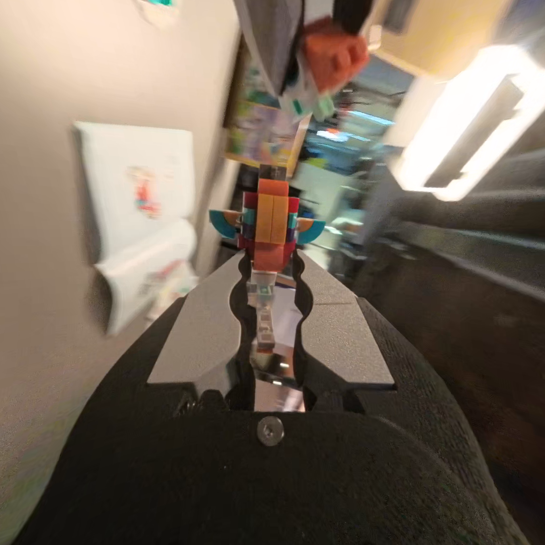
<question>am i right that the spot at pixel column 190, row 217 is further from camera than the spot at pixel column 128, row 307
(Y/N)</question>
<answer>Y</answer>
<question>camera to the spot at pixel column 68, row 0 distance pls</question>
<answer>0.14 metres</answer>
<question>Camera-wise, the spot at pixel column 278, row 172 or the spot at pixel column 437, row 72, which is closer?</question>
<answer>the spot at pixel column 278, row 172</answer>
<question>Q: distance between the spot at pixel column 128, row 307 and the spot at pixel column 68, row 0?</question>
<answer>0.27 metres</answer>
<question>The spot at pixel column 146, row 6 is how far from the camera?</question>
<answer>0.19 metres</answer>
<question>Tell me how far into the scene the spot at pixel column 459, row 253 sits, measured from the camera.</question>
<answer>2.56 metres</answer>
